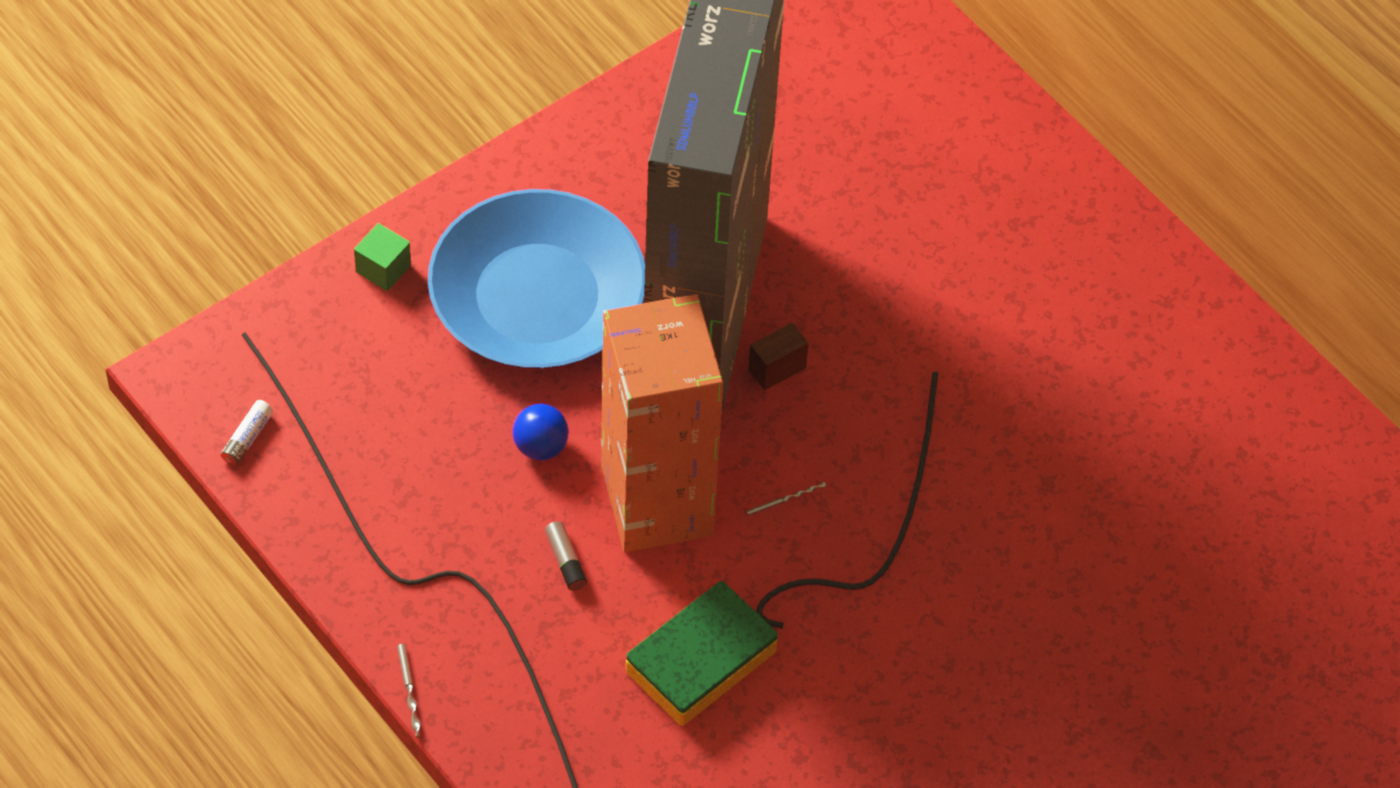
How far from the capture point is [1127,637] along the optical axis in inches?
98.11

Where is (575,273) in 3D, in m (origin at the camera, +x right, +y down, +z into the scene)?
(-0.091, -0.088, 2.642)

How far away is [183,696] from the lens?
10.554ft

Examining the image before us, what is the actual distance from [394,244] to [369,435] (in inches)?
5.91

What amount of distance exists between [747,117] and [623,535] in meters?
0.33

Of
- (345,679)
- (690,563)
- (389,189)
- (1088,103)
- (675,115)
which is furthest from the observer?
(389,189)

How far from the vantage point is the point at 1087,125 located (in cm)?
273.1

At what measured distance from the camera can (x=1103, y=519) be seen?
254.4cm

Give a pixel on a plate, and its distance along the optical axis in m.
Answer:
(534, 276), 2.640 m

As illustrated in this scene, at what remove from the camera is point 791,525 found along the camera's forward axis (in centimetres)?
253.4

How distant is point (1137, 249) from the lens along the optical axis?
2675mm

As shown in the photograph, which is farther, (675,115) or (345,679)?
(345,679)

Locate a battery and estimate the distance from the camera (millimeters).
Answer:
[246,433], 2546 millimeters

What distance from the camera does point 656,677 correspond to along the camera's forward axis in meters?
2.44

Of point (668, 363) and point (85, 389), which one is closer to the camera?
point (668, 363)

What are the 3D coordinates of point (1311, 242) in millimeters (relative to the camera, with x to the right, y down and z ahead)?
(434, -108, 2559)

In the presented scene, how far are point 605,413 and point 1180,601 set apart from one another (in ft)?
1.38

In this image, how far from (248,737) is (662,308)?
95.6 cm

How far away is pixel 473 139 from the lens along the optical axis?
357.0cm
